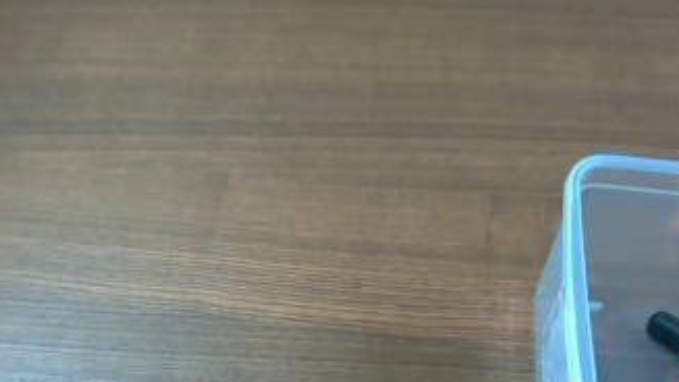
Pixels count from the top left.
Input: How far is the spot at pixel x=283, y=179 from me, looking through this camera?
(A) 640 millimeters (B) 193 millimeters (C) 429 millimeters (D) 288 millimeters
Output: C
Input: Determine whether the spot at pixel x=567, y=277 is positioned farther from the camera than the spot at pixel x=79, y=314.
(A) No (B) Yes
Output: A
Input: What's the range from the camera to the spot at pixel x=239, y=287?
(A) 654 millimeters (B) 379 millimeters (C) 1948 millimeters (D) 1128 millimeters
Output: B
Input: Give me the range from the camera to the spot at pixel x=248, y=194.
(A) 420 millimeters (B) 974 millimeters (C) 276 millimeters (D) 640 millimeters
Output: A
Input: Report the point-to-point distance between the spot at pixel x=19, y=69 and the spot at pixel x=283, y=179.
(A) 48 millimeters (B) 104 millimeters (C) 225 millimeters
Output: C
Input: How far away from the viewer does the spot at pixel x=77, y=138 sit?
(A) 849 millimeters (B) 235 millimeters (C) 446 millimeters (D) 123 millimeters
Output: C
Input: How much distance separates the camera from the spot at pixel x=19, y=69?
(A) 488 millimeters (B) 684 millimeters (C) 348 millimeters (D) 249 millimeters
Output: A
